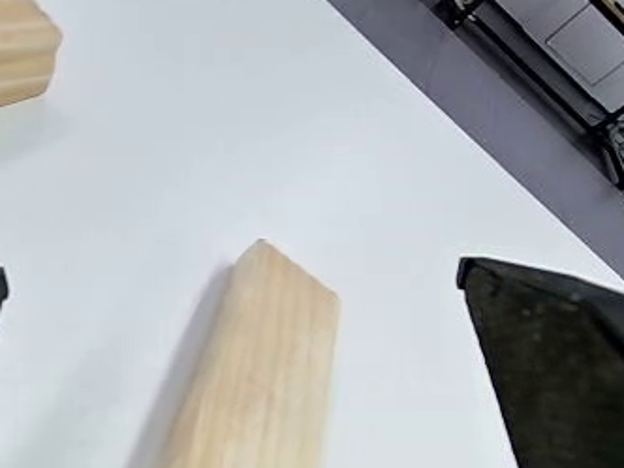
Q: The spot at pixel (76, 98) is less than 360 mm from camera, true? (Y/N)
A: Y
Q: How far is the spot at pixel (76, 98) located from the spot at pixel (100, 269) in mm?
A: About 69 mm
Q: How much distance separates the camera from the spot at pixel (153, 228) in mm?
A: About 183 mm
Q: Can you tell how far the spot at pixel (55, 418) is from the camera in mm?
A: About 132 mm
